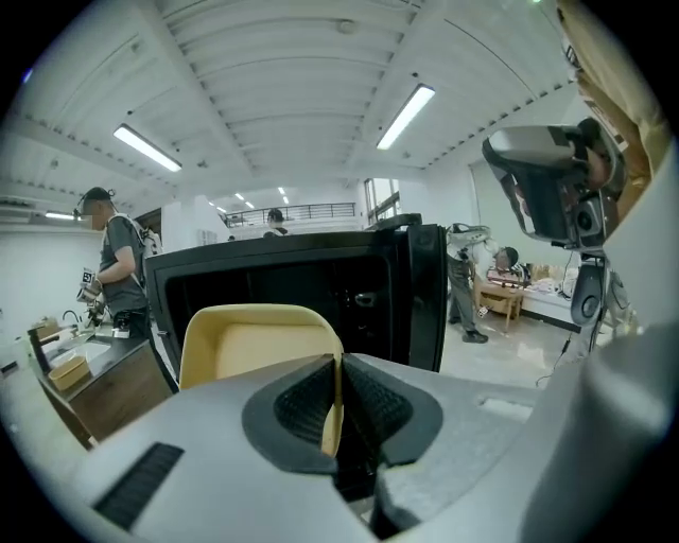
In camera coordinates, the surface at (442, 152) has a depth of 241.0 cm.
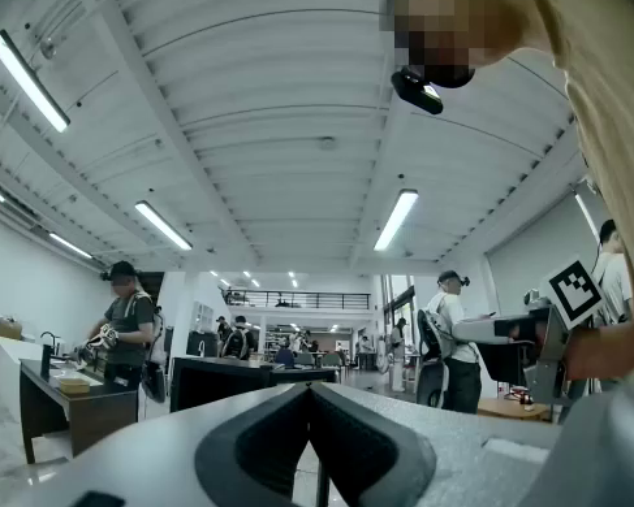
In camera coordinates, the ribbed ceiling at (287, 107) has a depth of 149.2 cm.
